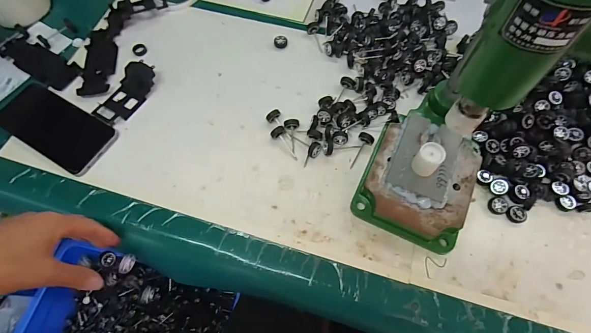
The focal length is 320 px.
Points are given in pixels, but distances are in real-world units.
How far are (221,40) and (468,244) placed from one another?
432 mm

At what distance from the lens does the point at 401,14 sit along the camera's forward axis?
0.49 m

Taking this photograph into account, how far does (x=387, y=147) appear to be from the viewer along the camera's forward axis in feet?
1.24

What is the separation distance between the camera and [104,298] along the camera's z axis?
81.2 centimetres

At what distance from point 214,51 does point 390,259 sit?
378mm

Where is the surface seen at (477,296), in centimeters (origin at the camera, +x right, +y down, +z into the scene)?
(18.8, 13.4, 33.6)

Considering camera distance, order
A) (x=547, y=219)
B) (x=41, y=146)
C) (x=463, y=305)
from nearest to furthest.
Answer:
(x=463, y=305) → (x=547, y=219) → (x=41, y=146)

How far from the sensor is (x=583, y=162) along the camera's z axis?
38.4 cm

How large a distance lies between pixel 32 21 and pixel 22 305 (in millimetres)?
741

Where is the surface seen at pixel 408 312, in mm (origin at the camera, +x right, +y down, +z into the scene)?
(116, 150, 334)

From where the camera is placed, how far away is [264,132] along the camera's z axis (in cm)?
42.2

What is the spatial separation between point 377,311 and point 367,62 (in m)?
0.32

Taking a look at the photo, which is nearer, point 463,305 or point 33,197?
point 463,305

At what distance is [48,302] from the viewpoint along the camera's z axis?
0.79 m

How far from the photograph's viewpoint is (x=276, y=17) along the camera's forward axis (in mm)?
517

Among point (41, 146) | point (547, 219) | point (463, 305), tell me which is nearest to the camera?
point (463, 305)

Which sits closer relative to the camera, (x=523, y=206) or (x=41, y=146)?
(x=523, y=206)

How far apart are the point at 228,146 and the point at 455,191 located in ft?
0.89

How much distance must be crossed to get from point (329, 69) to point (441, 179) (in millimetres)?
219

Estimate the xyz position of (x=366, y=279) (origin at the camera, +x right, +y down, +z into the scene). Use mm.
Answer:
(76, 120, 345)

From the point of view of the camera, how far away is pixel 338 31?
1.555 feet

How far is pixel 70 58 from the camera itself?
0.48 meters

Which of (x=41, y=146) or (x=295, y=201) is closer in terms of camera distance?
(x=295, y=201)
